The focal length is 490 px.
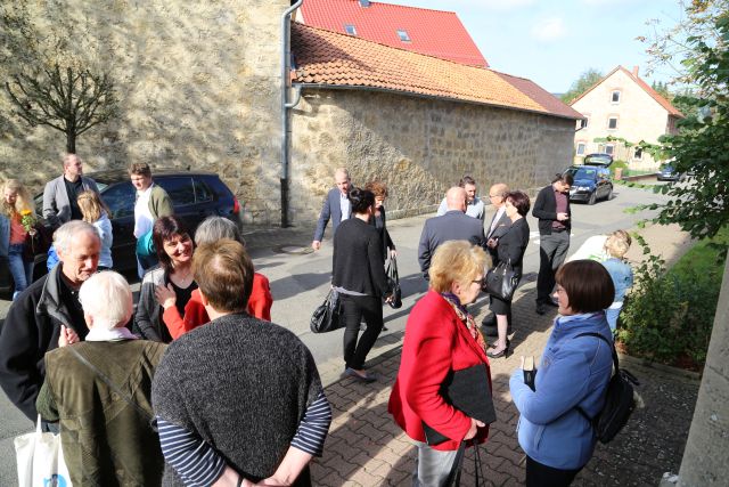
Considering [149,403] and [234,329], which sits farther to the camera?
[149,403]

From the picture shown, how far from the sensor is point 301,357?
5.69 feet

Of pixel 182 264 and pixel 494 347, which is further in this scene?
pixel 494 347

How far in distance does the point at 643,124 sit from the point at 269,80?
141 feet

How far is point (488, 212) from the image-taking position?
55.5 feet

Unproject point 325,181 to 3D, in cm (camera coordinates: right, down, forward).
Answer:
(-102, -159, 1271)

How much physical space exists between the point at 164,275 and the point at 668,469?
141 inches

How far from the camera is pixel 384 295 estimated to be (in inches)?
172

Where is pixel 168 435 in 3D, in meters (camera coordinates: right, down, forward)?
(-0.64, 0.62, 1.59)

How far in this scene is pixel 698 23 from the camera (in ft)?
20.8

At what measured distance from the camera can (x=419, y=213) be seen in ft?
51.4

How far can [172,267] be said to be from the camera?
3.11 meters

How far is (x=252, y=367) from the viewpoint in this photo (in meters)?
1.62

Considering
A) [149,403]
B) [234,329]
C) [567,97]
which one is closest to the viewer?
[234,329]

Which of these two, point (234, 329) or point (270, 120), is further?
point (270, 120)

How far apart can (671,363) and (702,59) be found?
2.83 m

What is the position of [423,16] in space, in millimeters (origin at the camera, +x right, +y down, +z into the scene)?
(4067, -15716, 34094)

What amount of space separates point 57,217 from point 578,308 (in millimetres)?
6387

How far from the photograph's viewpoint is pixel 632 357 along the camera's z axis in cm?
506

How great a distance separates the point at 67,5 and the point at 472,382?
1119cm

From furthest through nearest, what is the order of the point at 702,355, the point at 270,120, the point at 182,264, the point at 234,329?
the point at 270,120 > the point at 702,355 > the point at 182,264 > the point at 234,329

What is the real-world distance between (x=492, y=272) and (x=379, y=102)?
30.4ft

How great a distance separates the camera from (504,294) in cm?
505
